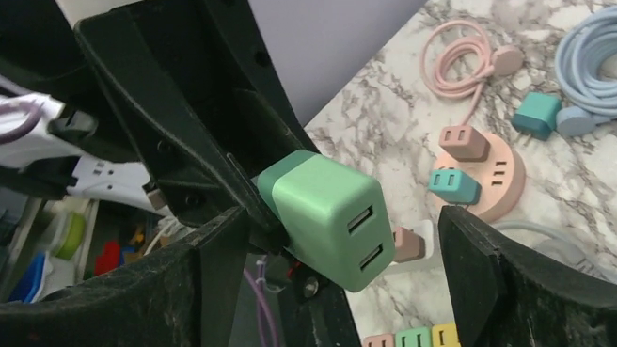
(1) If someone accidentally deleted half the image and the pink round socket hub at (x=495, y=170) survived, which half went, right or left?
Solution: left
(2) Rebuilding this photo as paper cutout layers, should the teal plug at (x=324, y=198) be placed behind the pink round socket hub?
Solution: no
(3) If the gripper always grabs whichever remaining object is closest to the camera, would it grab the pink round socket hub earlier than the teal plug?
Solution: no
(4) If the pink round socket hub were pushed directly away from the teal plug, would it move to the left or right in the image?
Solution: right
